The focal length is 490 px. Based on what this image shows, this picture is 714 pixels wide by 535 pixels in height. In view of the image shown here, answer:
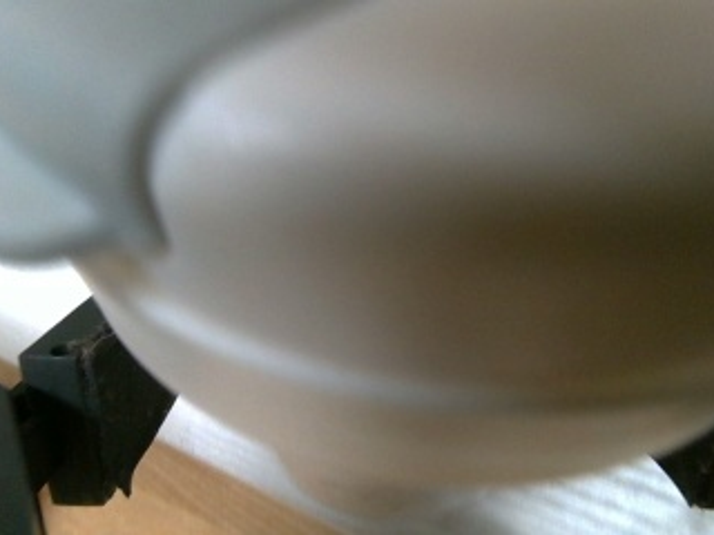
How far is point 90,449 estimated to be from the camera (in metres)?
0.066

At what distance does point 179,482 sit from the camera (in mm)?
133

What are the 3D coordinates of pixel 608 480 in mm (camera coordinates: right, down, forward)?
(49, 42, 96)

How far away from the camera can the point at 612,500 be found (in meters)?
0.094

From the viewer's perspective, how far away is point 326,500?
96mm

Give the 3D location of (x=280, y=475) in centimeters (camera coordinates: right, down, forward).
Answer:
(-1.6, 4.4, 10.1)

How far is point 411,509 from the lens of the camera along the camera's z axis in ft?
0.308

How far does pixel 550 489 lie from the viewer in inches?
3.75

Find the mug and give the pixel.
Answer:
(474,257)

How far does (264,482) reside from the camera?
0.100 m

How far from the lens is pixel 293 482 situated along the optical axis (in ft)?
0.324
